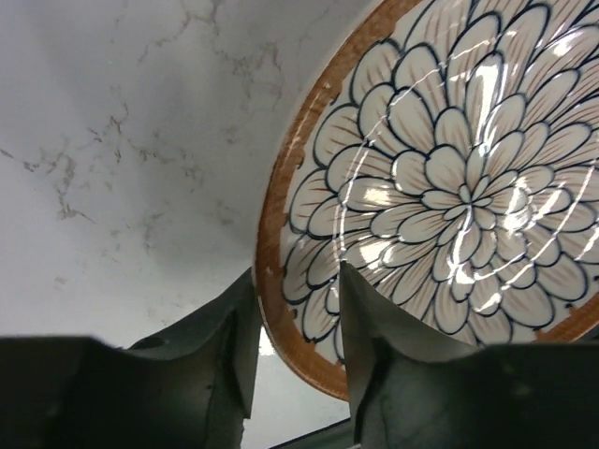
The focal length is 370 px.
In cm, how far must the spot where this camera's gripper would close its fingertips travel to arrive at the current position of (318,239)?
1.6

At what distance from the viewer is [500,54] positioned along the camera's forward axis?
129mm

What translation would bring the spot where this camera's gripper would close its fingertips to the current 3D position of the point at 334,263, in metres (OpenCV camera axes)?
(0.014, -0.003, 0.006)

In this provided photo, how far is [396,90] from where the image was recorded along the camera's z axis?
12.4cm

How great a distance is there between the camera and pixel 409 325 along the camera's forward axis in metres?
0.084

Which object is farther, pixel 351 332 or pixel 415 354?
pixel 351 332

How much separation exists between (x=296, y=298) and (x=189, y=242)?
1.90 inches

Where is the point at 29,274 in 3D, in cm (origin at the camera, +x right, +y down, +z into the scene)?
(-10.3, 1.8, 13.6)

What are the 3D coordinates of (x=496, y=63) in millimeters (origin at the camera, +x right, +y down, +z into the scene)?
(69, -59, 131)

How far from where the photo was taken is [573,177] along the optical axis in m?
0.172

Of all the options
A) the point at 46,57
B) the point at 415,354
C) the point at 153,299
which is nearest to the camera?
the point at 415,354

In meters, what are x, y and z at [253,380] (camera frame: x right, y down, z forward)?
(-0.017, 0.049, 0.117)

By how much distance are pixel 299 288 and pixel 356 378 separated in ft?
0.160

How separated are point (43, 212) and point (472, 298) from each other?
0.200 meters

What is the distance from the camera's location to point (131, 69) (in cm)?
11.2

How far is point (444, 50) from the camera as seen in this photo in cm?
12.1

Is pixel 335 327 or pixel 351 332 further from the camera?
pixel 335 327

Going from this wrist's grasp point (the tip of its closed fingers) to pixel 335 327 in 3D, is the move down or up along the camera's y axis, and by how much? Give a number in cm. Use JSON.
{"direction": "down", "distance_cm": 2.7}

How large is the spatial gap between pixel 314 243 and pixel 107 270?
0.083 m

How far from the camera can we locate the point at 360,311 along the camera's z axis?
0.305 ft

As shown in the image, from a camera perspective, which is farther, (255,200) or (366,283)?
(255,200)

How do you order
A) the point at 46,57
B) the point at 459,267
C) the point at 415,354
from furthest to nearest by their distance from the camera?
1. the point at 459,267
2. the point at 46,57
3. the point at 415,354

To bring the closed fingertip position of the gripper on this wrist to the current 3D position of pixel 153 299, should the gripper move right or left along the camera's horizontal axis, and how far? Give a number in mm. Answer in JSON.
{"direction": "left", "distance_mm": 63}

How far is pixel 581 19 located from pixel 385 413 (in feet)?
0.487

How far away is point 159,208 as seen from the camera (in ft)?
0.448

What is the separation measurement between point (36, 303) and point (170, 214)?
0.065 m

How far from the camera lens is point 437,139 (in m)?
0.143
